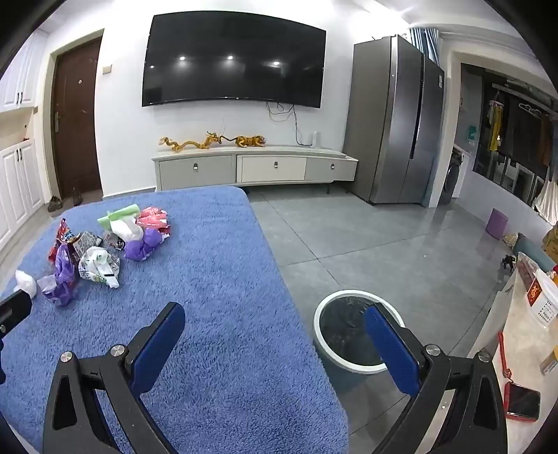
[INFO] lens-to-point (187, 184) distance: 148 centimetres
[INFO] direct distance point (149, 204)–point (370, 130): 196 centimetres
[INFO] point (300, 351) camera distance: 20 centimetres
[INFO] point (439, 309) / point (187, 184) distance: 182 centimetres
[INFO] point (439, 309) camera range: 81 centimetres
[INFO] distance camera to point (296, 80): 148 centimetres
[INFO] point (149, 204) or point (422, 89) in front: point (149, 204)
[INFO] viewer distance to point (370, 130): 167 centimetres
